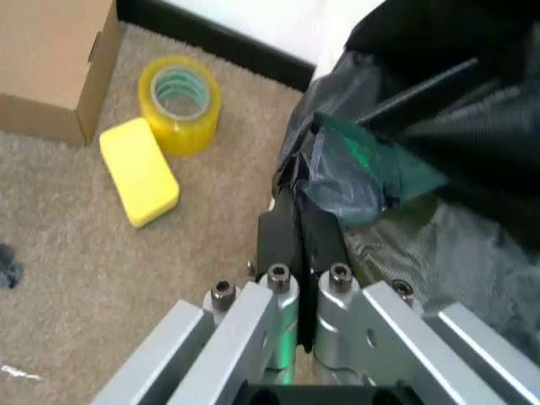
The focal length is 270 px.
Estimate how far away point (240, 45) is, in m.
0.508
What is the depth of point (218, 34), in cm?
49.7
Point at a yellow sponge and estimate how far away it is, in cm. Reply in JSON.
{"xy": [147, 186], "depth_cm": 36.1}
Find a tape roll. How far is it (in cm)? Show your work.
Location: (182, 126)
Edges: (140, 105), (220, 105)
Size in the image = 220 - 140 = 80 px
True size ~ 11.7 cm
Depth = focal length * true size / size in the image = 270 * 11.7 / 80 = 39.5 cm
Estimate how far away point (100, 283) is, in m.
0.328
